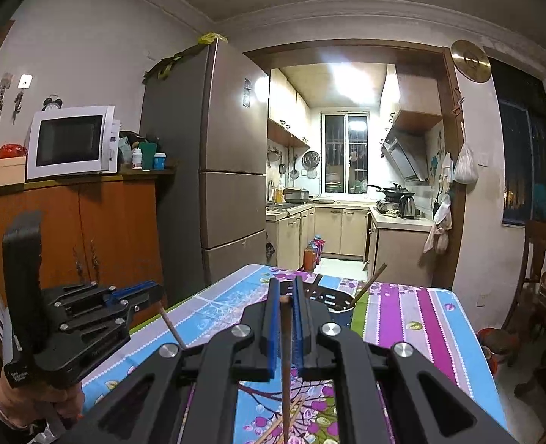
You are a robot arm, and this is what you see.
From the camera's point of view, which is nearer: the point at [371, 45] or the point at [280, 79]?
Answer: point at [371, 45]
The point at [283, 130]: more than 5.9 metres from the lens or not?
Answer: No.
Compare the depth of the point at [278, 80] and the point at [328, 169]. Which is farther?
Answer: point at [328, 169]
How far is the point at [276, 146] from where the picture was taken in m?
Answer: 3.23
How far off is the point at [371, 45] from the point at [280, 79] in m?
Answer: 1.24
